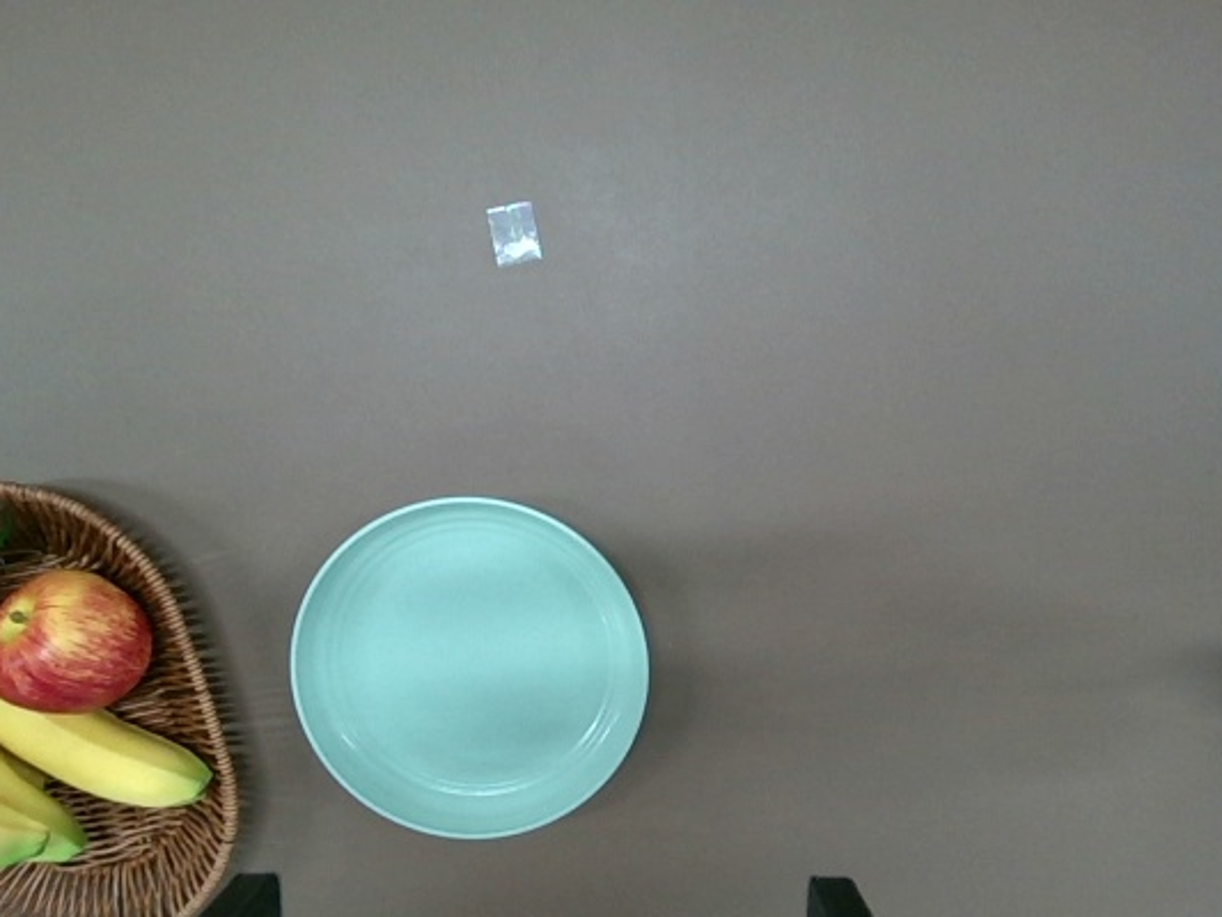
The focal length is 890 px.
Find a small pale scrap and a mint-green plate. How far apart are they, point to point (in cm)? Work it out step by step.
Small pale scrap: pixel (512, 223), depth ≈ 47.3 cm
Mint-green plate: pixel (471, 647), depth ≈ 51.2 cm
Gap in the image plane ≈ 23.2 cm
Depth gap = 51.2 - 47.3 = 3.9 cm
Straight-line distance = √(gap in the image plane² + depth gap²) = √(23.2² + 3.9²) = 23.5 cm
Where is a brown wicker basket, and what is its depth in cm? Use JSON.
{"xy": [150, 865], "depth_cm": 52.9}
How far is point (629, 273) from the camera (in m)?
0.478
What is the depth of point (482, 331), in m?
0.483
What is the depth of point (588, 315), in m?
0.482
